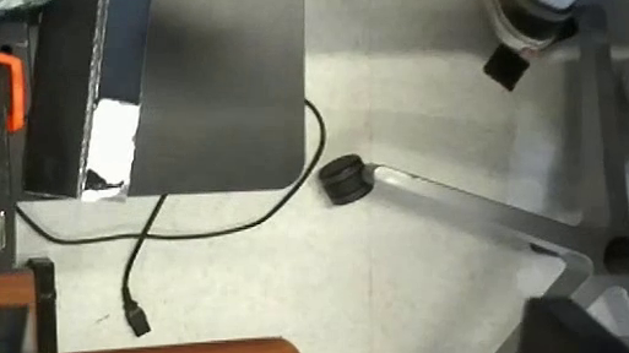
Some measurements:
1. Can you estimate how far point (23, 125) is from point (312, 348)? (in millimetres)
approx. 885 millimetres
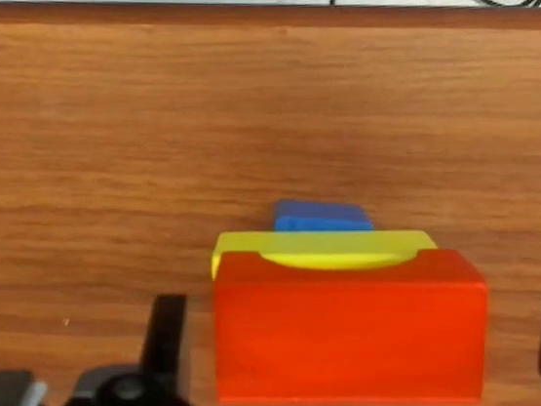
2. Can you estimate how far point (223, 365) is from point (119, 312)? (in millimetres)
approx. 102 millimetres
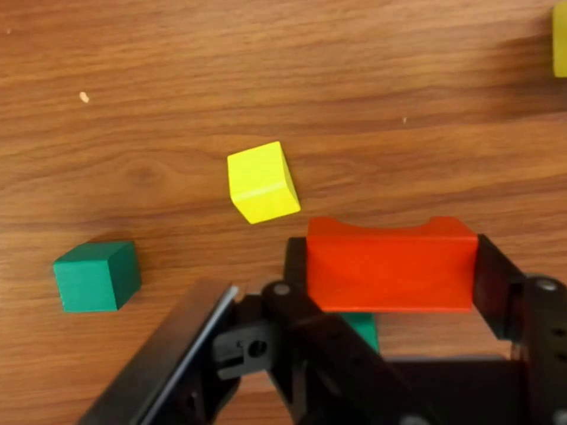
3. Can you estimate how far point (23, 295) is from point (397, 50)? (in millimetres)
approx. 261 millimetres
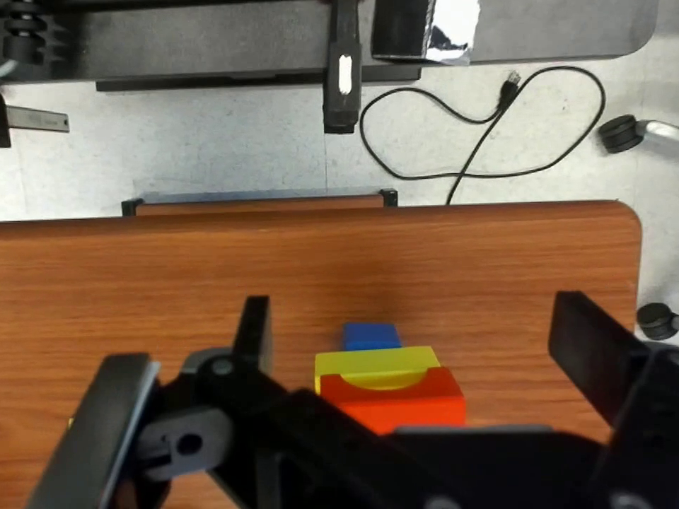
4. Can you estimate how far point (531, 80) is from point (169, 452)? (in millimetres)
approx. 1057 millimetres
